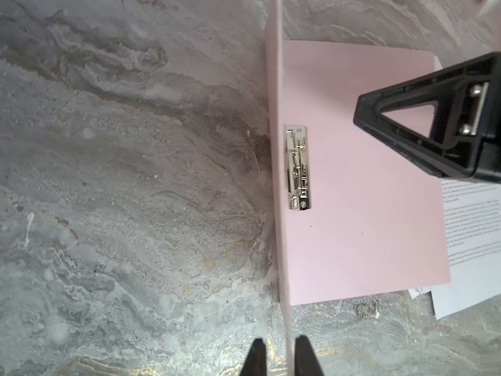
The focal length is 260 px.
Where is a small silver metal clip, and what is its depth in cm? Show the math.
Location: (296, 135)
Opposite edges: (295, 125), (299, 210)
Size in the image = sqrt((299 - 295)^2 + (210 - 125)^2) = 85 px
Actual size: about 9.8 cm
Distance = focal length * actual size / size in the image = 260 * 9.8 / 85 = 30.0 cm
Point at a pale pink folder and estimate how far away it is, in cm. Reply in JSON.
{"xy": [366, 244], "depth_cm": 34.4}
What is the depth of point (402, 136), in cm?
17.8
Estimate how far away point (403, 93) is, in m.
0.174
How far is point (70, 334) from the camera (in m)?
0.235
